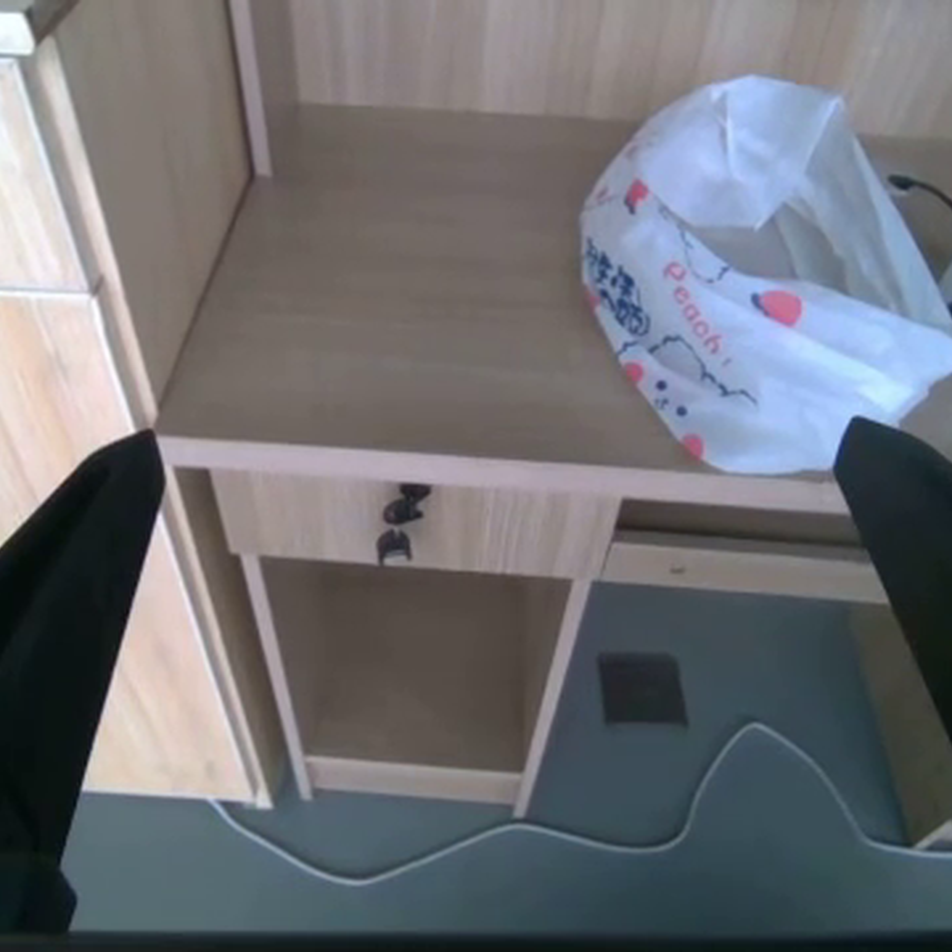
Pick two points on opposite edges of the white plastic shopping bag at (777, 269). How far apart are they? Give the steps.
Actual size: about 21.1 cm
Edge pixels: (618, 360), (890, 206)
Apparent size = sqrt((890 - 618)^2 + (360 - 206)^2) = 313 px
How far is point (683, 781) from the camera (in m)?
1.010
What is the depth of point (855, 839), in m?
0.980
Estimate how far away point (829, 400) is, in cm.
47.1
